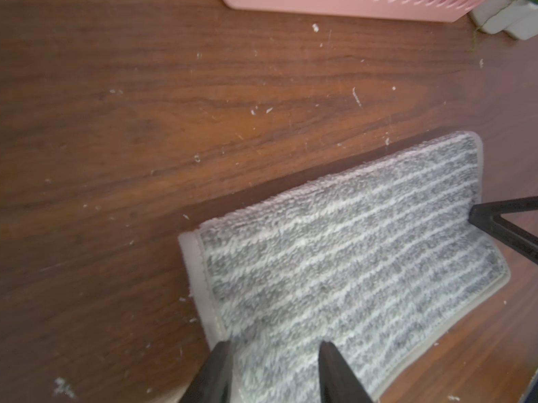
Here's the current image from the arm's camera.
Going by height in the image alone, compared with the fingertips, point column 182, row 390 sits lower.
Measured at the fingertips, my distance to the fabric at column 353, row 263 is 0.07 meters.
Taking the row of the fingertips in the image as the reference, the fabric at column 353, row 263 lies above it.
